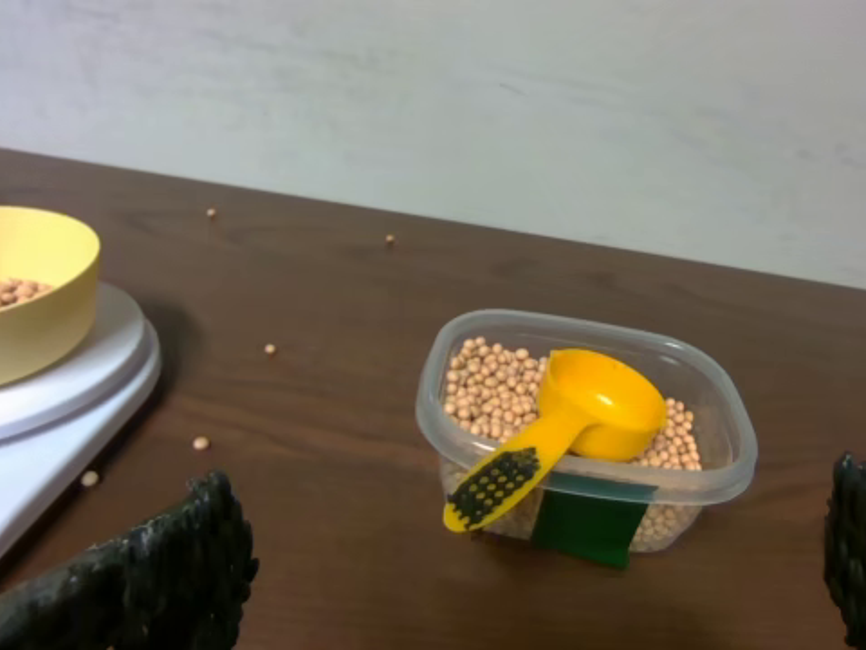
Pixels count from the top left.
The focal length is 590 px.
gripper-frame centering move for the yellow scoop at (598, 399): right: 3.6 centimeters / down: 8.5 centimeters
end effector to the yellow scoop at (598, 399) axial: 17.7 centimeters
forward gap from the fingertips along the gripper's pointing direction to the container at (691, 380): 21.2 centimeters
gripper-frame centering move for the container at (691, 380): right: 9.3 centimeters / down: 9.4 centimeters
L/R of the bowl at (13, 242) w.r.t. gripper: left
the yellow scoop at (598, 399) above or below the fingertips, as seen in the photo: above
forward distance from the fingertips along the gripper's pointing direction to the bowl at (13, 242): 22.6 centimeters
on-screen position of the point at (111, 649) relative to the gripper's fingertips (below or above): below
